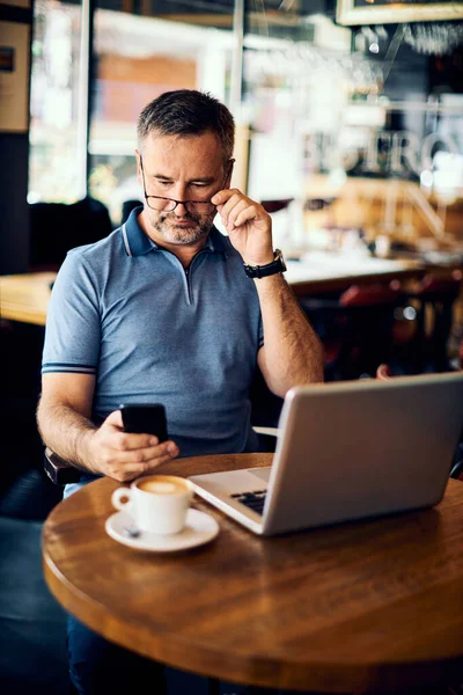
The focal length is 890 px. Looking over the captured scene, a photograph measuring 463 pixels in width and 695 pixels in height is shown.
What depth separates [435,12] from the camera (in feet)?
16.2

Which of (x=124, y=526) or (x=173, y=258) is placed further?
(x=173, y=258)

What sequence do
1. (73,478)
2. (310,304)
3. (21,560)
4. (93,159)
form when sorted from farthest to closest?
(93,159) → (310,304) → (21,560) → (73,478)

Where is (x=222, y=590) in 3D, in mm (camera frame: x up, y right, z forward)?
(-322, -12, 1182)

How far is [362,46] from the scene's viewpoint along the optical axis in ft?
21.9

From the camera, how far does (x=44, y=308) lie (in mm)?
3340

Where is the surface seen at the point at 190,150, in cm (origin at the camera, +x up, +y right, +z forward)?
(43, -9, 195)

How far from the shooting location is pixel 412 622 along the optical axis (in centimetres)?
114

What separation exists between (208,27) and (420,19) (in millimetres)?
2672

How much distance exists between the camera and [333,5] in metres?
7.96

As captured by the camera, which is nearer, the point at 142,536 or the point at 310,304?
the point at 142,536

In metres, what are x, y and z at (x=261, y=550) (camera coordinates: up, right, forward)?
(-0.30, 0.04, 1.31)

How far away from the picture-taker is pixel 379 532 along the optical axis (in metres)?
1.42

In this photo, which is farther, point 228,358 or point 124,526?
point 228,358

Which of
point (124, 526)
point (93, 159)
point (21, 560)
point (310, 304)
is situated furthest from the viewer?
point (93, 159)

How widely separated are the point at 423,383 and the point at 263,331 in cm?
83

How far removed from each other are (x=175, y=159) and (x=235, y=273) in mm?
324

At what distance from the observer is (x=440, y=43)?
6727 millimetres

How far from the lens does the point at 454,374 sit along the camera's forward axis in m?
1.34

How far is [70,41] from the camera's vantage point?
5.66 meters

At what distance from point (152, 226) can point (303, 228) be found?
549 cm

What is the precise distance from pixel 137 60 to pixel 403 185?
308 cm

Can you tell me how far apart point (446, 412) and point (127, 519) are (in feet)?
1.68
